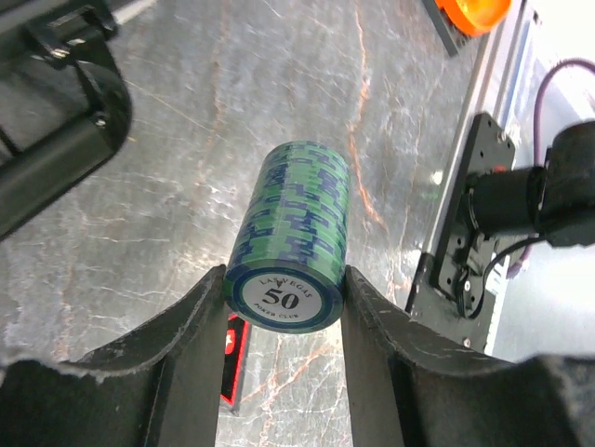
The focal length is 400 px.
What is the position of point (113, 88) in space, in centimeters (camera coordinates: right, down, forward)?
(-9.0, -6.6, 19.5)

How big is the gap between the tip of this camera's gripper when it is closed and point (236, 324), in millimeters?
111

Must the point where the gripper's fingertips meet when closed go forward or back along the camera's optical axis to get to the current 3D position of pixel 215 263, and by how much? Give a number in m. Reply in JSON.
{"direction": "forward", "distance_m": 0.100}

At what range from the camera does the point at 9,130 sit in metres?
0.191

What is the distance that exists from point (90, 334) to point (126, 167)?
3.62 inches

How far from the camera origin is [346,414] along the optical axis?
29.8 cm

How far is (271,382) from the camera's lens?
10.42 inches

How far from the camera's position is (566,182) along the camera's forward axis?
29.4 centimetres

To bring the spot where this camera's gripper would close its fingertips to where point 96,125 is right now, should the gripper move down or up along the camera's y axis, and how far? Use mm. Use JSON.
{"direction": "up", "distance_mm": 67}

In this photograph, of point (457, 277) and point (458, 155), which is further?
point (458, 155)

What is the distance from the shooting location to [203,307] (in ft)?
0.331

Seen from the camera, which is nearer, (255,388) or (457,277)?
(255,388)

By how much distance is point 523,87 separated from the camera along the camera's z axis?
48.7 cm

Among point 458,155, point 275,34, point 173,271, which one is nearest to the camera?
point 173,271

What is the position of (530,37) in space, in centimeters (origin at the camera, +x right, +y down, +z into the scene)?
(29.4, -23.5, 50.9)

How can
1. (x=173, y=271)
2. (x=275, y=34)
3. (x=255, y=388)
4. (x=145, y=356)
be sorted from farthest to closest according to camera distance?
(x=275, y=34), (x=255, y=388), (x=173, y=271), (x=145, y=356)

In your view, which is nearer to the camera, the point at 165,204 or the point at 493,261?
the point at 165,204

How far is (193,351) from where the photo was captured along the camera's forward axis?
87mm

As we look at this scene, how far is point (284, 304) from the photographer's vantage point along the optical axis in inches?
5.14

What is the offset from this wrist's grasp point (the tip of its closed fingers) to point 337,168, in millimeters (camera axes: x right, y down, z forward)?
(20, -41, 10)

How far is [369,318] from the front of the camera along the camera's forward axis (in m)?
0.095

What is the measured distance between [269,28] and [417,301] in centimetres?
25.0

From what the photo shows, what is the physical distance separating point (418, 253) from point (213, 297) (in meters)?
0.278

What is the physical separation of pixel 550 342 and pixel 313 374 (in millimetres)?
349

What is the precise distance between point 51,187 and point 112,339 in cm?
8.5

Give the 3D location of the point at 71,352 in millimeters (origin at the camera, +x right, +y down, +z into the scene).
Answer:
(-115, 66, 201)

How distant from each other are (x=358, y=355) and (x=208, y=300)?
4.3 centimetres
